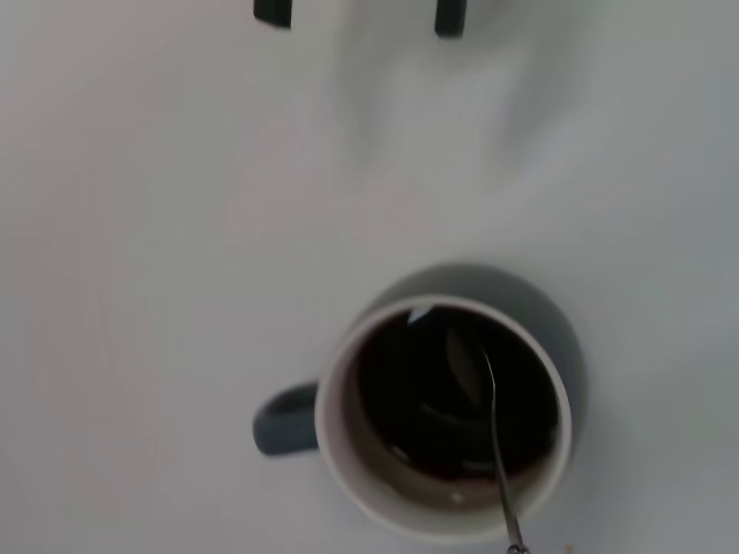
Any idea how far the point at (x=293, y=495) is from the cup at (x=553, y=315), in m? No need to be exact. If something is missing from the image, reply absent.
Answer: 0.14 meters
